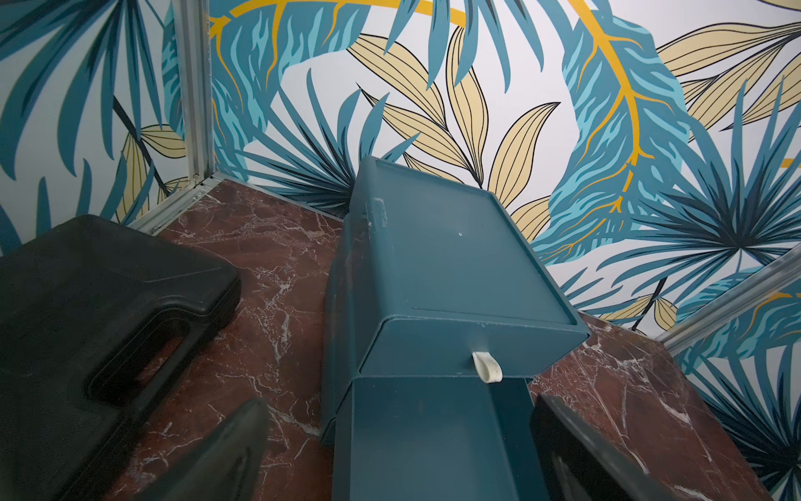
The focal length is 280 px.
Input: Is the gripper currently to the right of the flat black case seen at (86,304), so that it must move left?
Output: yes
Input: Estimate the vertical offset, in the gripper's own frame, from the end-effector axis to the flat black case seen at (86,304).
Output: 7.1 cm down
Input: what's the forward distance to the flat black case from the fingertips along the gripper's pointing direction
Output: 14.6 cm
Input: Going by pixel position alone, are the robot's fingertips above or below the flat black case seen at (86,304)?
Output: below
